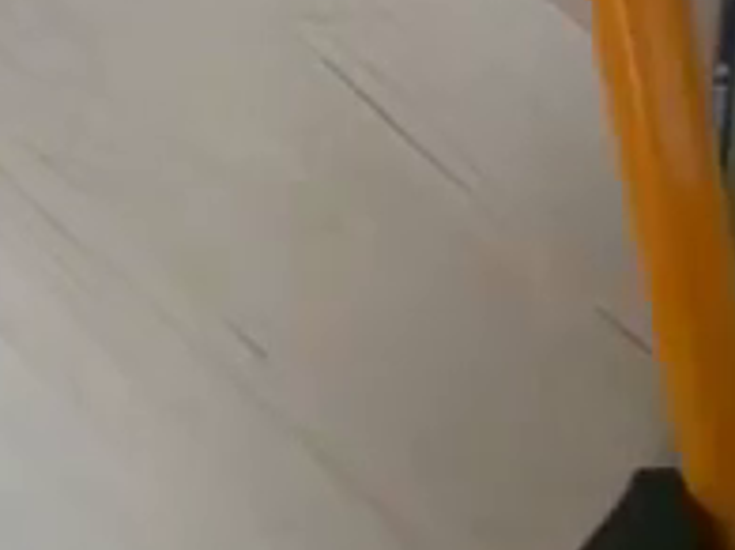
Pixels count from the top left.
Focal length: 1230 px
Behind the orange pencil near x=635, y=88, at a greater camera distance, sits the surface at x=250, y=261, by 2.5 cm.
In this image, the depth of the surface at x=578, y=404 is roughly 10.5 cm.
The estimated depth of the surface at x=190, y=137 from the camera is 11.3 cm.
